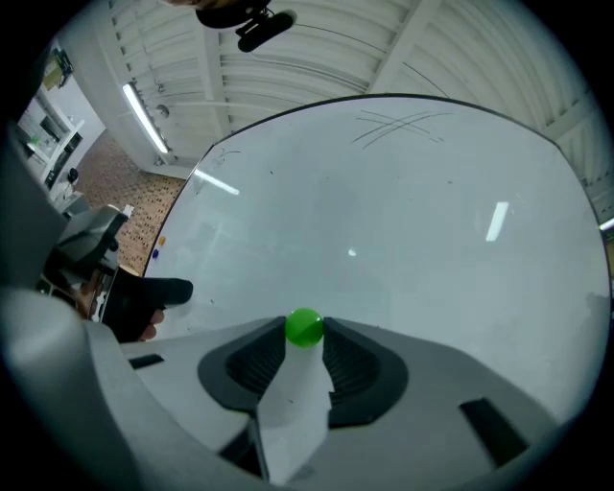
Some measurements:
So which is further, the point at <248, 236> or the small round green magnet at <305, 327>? the point at <248, 236>
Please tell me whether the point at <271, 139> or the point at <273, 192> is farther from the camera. the point at <271, 139>
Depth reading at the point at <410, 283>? 0.105 m
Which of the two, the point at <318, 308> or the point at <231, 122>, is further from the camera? the point at <231, 122>
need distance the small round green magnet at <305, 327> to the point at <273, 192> 0.177 m
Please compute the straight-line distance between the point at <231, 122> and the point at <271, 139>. 2.117 m
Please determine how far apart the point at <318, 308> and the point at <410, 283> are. 0.083 m
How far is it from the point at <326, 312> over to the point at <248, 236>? 0.134 m
